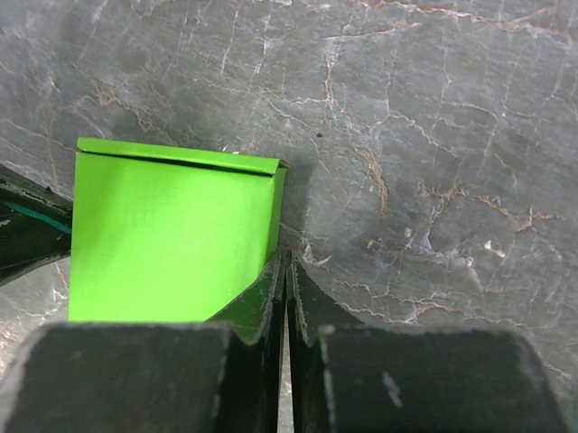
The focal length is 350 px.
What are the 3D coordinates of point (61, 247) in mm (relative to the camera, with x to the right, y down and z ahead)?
(-99, 13, 153)

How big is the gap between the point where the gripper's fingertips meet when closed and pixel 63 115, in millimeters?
120

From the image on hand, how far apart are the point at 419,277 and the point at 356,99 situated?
3.02 inches

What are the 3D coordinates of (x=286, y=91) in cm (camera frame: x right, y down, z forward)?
(0.0, -5.1, 14.4)

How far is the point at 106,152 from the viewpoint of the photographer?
13.8cm

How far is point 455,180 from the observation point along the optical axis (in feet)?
0.46

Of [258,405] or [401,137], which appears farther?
[401,137]

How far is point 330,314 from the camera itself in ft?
0.28

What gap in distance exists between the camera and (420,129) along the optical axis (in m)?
0.14

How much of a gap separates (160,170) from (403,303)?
4.41 inches

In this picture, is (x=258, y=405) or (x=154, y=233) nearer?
(x=258, y=405)

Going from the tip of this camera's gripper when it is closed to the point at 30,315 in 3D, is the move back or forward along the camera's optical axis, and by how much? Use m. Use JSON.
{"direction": "forward", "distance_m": 0.026}

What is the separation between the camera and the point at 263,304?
9.1 centimetres

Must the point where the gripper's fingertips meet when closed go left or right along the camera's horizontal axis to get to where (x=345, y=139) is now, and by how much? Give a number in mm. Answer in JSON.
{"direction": "right", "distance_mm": 26}

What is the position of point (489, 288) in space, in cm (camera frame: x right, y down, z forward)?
(8.2, 2.9, 14.1)

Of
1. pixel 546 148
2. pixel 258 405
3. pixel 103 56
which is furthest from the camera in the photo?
pixel 103 56

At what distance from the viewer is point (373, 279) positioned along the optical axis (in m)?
0.15

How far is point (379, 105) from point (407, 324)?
91mm

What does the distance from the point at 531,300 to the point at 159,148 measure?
0.16 m

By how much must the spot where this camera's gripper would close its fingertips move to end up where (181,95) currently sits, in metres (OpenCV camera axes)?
(-0.043, -0.071, 0.002)

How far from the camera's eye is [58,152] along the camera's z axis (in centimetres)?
16.3

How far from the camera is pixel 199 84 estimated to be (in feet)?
0.49

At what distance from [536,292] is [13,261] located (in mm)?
206

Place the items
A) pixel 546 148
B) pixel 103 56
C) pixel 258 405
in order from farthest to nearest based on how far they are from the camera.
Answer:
pixel 103 56, pixel 546 148, pixel 258 405

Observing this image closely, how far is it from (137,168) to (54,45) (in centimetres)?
7.7

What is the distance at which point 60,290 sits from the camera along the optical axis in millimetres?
171
